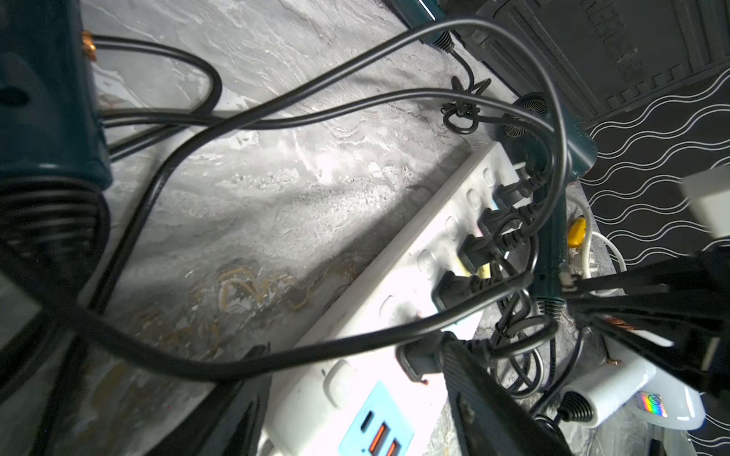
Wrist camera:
In image space, the end effector points at the white power strip at (320, 393) after moving down.
The white power strip at (320, 393) is positioned to the gripper's left.
